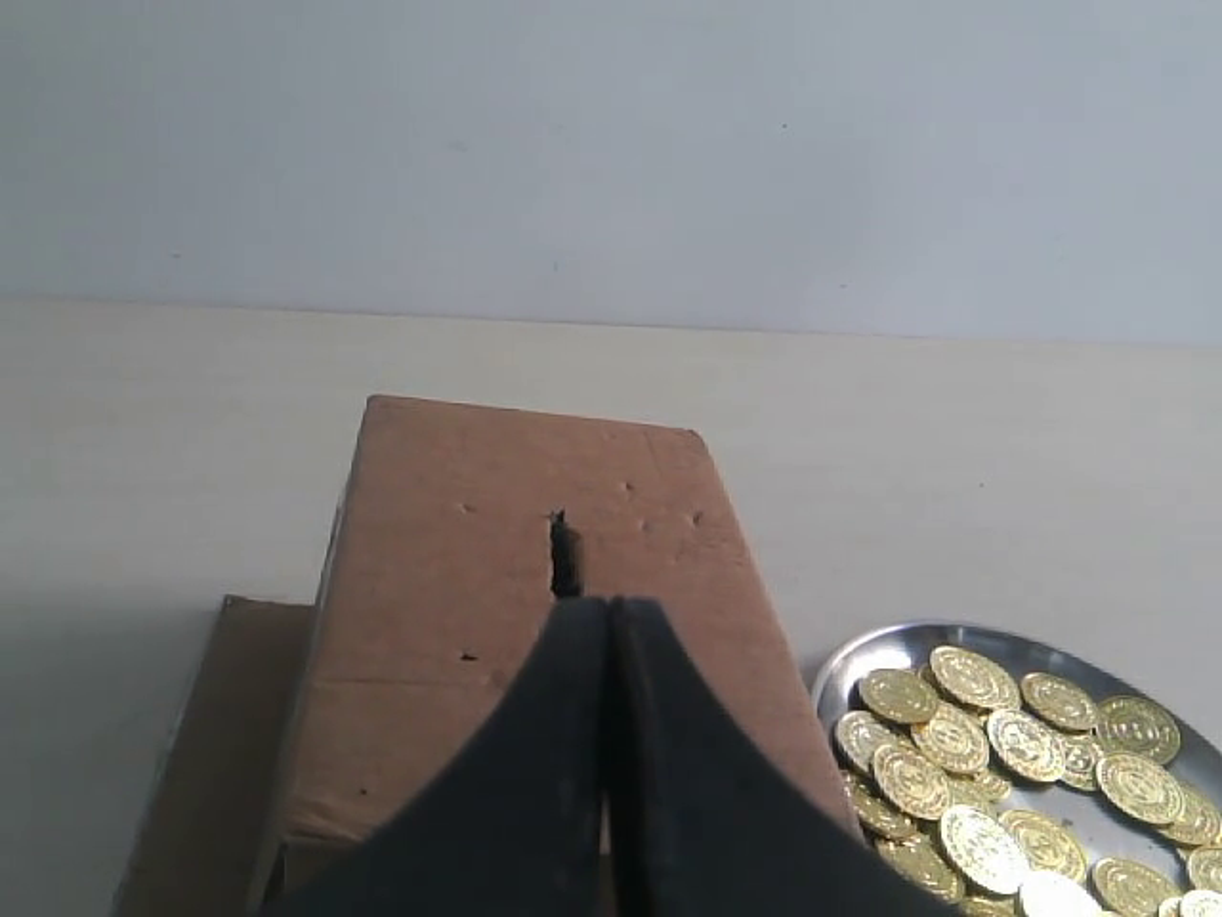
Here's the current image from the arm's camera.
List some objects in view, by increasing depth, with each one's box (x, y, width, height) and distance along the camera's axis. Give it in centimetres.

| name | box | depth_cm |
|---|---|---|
| brown cardboard box | [262, 395, 593, 493] | 26.3 |
| gold coin | [842, 772, 74, 69] | 34.7 |
| gold coin | [939, 806, 90, 90] | 34.8 |
| gold coin | [999, 810, 87, 75] | 35.6 |
| gold coin | [873, 745, 78, 76] | 36.4 |
| round metal tray | [811, 623, 411, 265] | 37.2 |
| gold coin | [1159, 781, 63, 65] | 38.0 |
| gold coin | [834, 711, 77, 65] | 38.1 |
| gold coin | [911, 703, 78, 71] | 39.0 |
| gold coin | [1096, 753, 90, 72] | 39.1 |
| gold coin | [987, 709, 78, 74] | 39.6 |
| gold coin | [857, 669, 82, 55] | 40.2 |
| gold coin | [1058, 734, 46, 59] | 40.3 |
| gold coin | [1096, 695, 84, 69] | 41.8 |
| gold coin | [930, 646, 92, 65] | 42.0 |
| gold coin | [1020, 672, 78, 60] | 42.1 |

